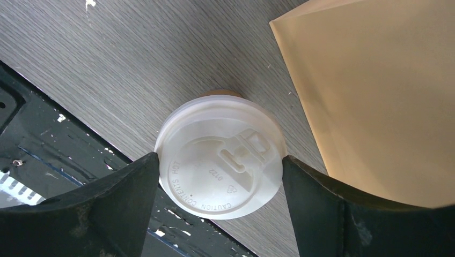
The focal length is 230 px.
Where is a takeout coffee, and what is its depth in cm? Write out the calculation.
Position in the image: (209, 177)
Edge pixels: (162, 187), (279, 126)
Apparent size = sqrt((279 - 162)^2 + (187 - 126)^2) = 132 px
Actual size ≈ 8.3 cm
Distance = focal length * actual size / apparent size = 230 * 8.3 / 132 = 14.5 cm
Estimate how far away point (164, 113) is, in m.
0.237
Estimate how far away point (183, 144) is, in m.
0.137
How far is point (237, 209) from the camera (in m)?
0.151
